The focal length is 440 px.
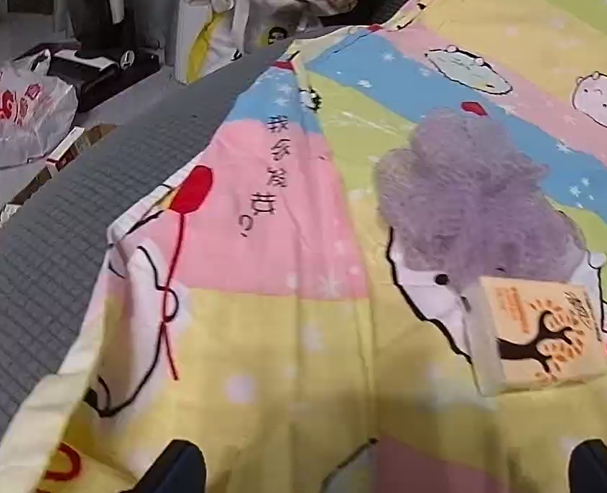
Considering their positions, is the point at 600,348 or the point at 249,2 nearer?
the point at 600,348

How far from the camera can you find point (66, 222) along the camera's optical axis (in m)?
0.21

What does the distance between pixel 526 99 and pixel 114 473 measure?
0.48 metres

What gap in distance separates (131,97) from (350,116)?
0.94 meters

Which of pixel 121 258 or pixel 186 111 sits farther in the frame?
pixel 186 111

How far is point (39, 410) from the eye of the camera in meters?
0.12

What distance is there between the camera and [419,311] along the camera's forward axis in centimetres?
20.4

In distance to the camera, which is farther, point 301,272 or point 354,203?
point 354,203

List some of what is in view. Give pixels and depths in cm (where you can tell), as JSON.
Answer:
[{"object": "striped cartoon sheet", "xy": [263, 251], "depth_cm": 20.9}, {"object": "purple mesh puff", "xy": [475, 202]}, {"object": "plastic bag", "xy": [8, 118]}]

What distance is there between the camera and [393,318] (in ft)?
0.65

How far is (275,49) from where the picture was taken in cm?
38.3

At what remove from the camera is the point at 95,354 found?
13.4cm

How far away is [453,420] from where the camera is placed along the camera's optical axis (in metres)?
0.17

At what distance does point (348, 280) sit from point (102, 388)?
11.8 cm

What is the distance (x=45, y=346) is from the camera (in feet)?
0.53

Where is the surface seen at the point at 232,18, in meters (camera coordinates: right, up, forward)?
(-0.113, 0.321, 0.558)

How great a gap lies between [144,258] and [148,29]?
1.23 meters

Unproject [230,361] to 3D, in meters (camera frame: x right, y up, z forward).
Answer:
(-0.030, -0.044, 0.167)
